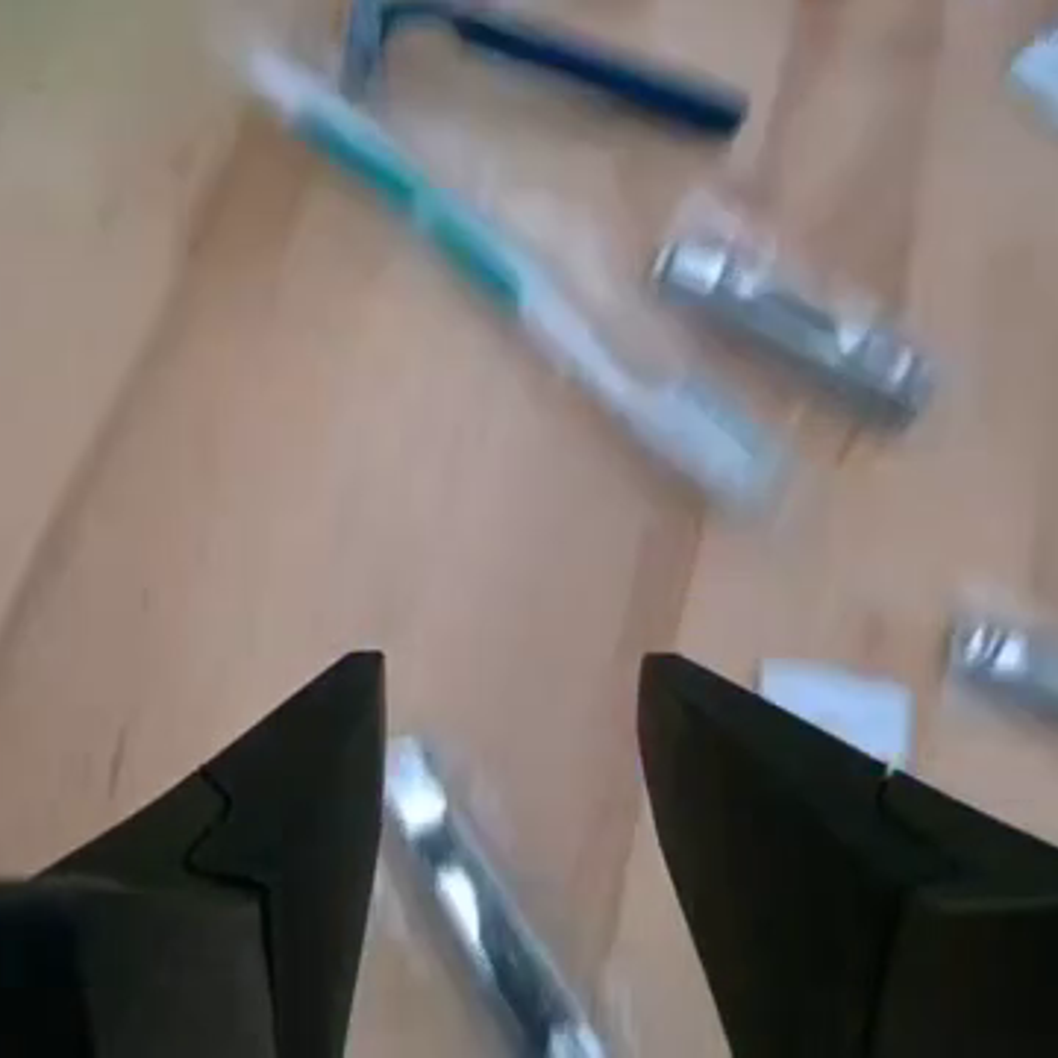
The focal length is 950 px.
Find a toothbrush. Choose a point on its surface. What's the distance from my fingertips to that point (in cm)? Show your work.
Where the fingertips would meet: at (519, 703), depth ~ 11.0 cm
Toothbrush: at (680, 415), depth ~ 23.1 cm
Ahead = object depth - fingertip depth = 23.1 - 11.0 = 12.1 cm
Right of the fingertips ~ 5.0 cm
Down from the fingertips ~ -4.8 cm
Distance = sqrt(ahead**2 + right**2 + down**2) = sqrt(12.1**2 + 5.0**2 + (-4.8)**2) = 13.9 cm
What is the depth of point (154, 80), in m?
0.237
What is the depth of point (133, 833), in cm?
6.6
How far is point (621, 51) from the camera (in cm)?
27.5
